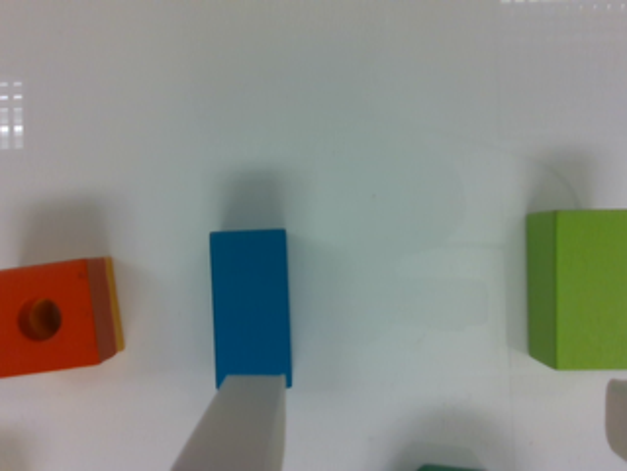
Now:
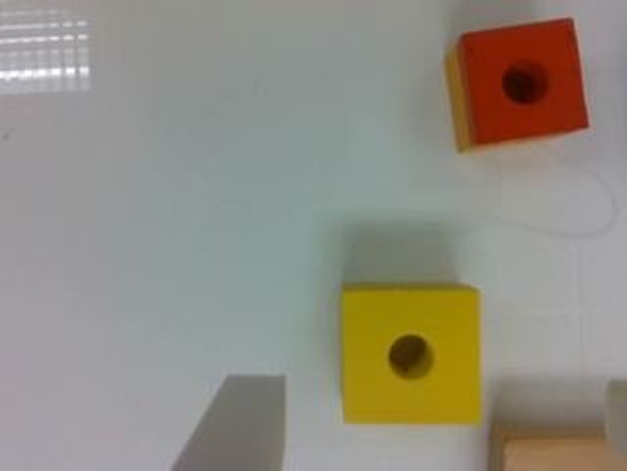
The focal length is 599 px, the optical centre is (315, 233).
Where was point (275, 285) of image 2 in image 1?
out of view
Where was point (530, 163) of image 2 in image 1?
[97, 376]
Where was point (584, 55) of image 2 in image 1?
[150, 273]
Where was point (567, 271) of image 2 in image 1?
out of view
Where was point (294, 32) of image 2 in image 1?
out of view
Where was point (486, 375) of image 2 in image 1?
out of view
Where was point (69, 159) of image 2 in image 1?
out of view
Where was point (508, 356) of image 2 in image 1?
out of view
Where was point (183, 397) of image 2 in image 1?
out of view
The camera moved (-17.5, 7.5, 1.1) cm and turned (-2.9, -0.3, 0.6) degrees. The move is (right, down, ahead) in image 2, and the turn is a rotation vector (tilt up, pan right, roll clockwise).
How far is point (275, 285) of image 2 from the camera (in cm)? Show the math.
Same point in image 1: out of view, so can't triangulate
Depth ≈ 24.7 cm
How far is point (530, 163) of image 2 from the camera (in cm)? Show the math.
Same point in image 1: (97, 376)
Lens distortion: small
With the camera's turn undone = (97, 376) rotated by (2.9, 0.3, -0.6) degrees = (104, 346)
Disparity in x = 104 - 530 = -426 px
Pixels from centre = 104 - 315 = -211 px
Depth = (focal length · move right - pixels from centre · move ahead) / disparity = (599 · (-17.5) - (-211) · 1.1) / (-426) = (-10482.5 - (-232.1)) / (-426) = -10250.4 / (-426) = 24.1 cm
